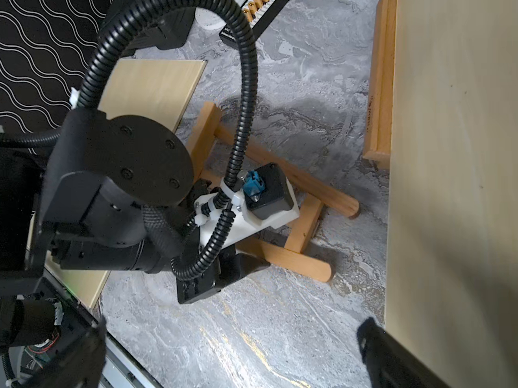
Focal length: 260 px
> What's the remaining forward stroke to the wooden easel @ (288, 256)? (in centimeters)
approximately 16.7 centimeters
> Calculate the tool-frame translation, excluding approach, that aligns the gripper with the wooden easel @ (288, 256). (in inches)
right 2.1 inches; down 3.8 inches
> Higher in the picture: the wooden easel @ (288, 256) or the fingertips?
the wooden easel @ (288, 256)
